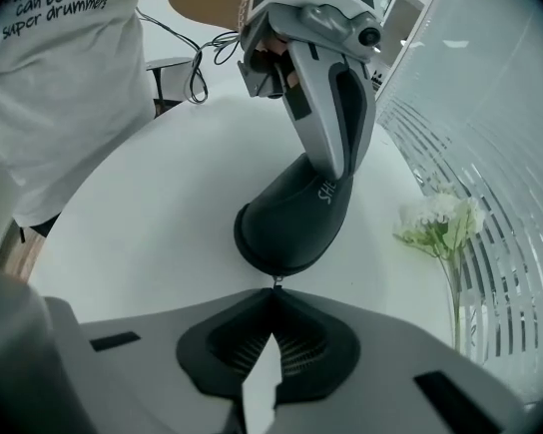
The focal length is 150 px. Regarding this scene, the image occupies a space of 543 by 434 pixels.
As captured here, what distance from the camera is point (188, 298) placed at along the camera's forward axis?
0.371 ft

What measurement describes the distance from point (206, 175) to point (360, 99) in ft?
0.621

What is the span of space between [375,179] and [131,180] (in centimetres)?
41.8

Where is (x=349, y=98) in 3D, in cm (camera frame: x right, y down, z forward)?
(6.9, -10.4, 10.3)

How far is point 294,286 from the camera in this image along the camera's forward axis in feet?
0.452

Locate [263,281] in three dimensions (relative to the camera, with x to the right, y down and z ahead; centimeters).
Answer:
(-0.8, 6.1, 13.5)

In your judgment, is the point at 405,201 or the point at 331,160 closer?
the point at 331,160

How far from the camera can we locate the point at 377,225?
0.663 ft

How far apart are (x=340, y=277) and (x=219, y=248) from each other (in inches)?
5.23

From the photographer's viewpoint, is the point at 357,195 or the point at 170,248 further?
the point at 357,195

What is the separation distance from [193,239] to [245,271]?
62mm

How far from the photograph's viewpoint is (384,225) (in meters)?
0.206

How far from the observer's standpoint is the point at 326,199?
0.380 feet

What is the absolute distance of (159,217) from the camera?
0.147 metres

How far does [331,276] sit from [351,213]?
4.00 inches

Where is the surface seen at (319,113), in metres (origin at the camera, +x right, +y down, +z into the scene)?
(0.033, -0.070, 0.087)

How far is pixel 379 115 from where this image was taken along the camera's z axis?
574 millimetres

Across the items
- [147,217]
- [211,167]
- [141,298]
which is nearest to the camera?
[141,298]

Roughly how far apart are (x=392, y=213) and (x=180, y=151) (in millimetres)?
366

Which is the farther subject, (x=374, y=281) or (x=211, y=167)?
(x=211, y=167)

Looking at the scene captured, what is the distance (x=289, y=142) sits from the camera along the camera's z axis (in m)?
0.250

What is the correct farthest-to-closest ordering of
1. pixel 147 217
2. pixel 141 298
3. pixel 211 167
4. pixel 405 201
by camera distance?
pixel 405 201 > pixel 211 167 > pixel 147 217 > pixel 141 298

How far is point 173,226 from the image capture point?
5.71 inches
